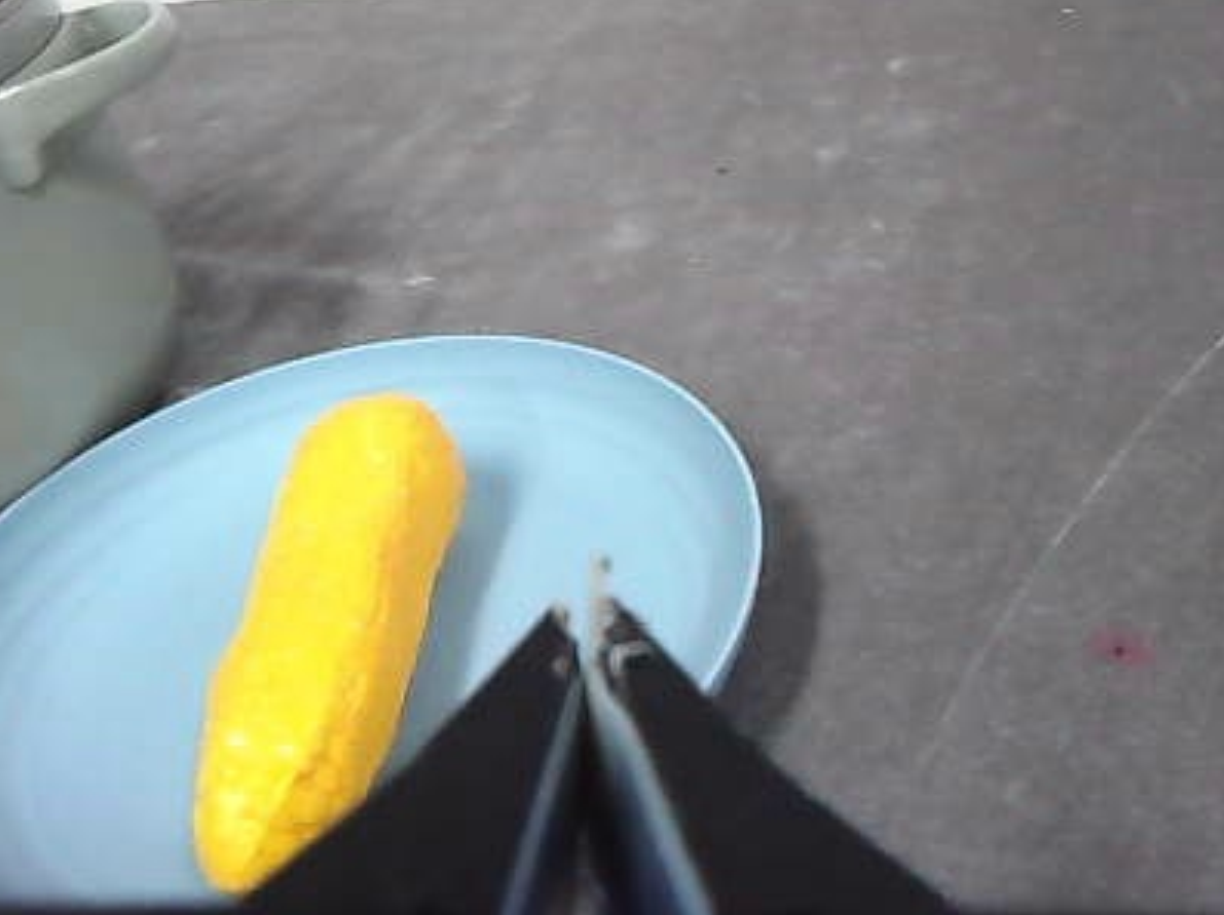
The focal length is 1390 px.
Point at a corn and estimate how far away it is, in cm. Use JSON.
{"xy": [312, 670], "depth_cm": 27.2}
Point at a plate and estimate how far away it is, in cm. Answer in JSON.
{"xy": [32, 716], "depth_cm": 31.7}
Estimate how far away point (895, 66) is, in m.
0.56
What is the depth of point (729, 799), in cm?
9.2
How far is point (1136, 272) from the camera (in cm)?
39.8
